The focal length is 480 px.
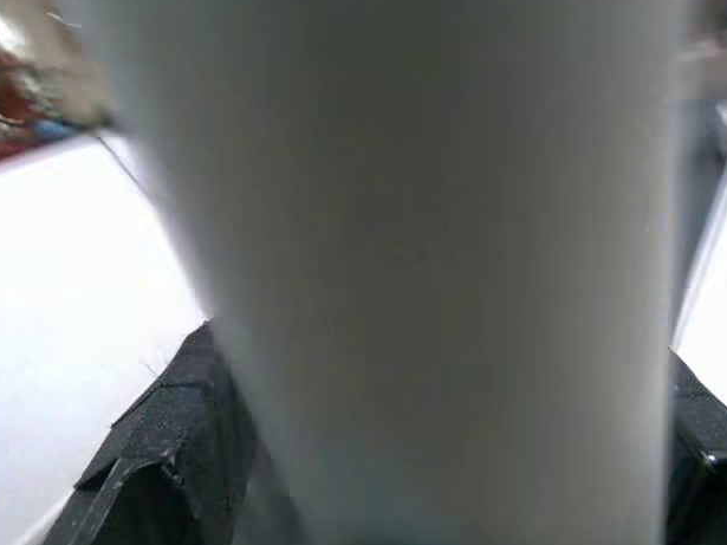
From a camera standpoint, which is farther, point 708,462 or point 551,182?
point 551,182

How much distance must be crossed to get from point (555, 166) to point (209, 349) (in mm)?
65

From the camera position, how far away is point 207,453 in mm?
65

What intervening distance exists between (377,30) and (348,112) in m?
0.034

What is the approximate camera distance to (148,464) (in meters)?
0.061

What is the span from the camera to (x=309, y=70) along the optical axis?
0.046 meters

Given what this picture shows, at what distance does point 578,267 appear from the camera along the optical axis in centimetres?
6.5

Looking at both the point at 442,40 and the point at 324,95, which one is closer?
the point at 442,40

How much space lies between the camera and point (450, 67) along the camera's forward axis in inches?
2.88

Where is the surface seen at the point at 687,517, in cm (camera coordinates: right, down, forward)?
(4.4, 3.4, 6.5)

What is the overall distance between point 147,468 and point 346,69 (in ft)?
0.179

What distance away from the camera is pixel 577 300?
7.3 centimetres

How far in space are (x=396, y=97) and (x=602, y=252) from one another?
0.040m

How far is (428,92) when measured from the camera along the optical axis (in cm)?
7.7

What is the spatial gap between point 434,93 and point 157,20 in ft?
0.142

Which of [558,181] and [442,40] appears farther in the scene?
[558,181]

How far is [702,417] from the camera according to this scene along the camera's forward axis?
0.207 feet

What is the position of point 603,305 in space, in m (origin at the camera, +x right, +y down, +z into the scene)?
(0.032, 0.004, 0.062)

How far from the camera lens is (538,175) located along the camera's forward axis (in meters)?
0.083

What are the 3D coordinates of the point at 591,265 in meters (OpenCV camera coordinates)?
(0.030, -0.001, 0.062)

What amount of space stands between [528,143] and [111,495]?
0.081 m
